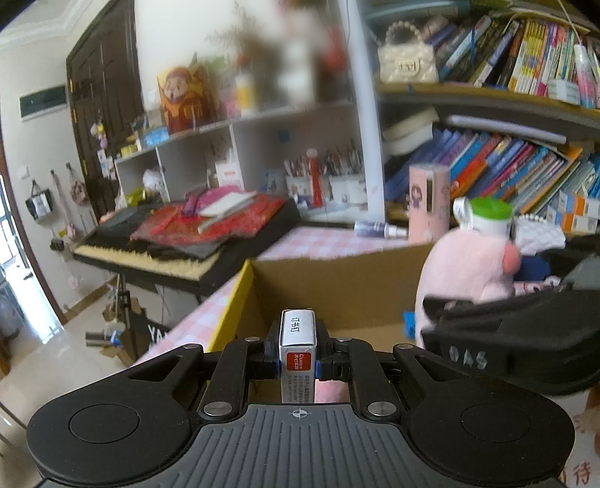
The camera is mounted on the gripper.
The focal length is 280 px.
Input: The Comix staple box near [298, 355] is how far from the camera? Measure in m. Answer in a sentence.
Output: The distance from the camera to the Comix staple box near [298, 355] is 0.103 meters.
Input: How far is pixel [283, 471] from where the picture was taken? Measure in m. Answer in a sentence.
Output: Pixel [283, 471] lies at roughly 0.041 meters from the camera.
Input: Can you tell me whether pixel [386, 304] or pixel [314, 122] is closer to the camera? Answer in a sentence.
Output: Weighing pixel [386, 304] against pixel [314, 122] for camera distance, the nearer is pixel [386, 304].
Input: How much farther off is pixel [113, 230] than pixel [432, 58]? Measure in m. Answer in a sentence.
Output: Compared with pixel [432, 58], pixel [113, 230] is farther from the lens by 0.495 meters.
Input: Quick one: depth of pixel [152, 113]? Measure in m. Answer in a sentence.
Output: The distance from the camera to pixel [152, 113] comes out to 0.904 meters.
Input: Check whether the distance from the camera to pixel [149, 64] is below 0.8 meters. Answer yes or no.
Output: No.
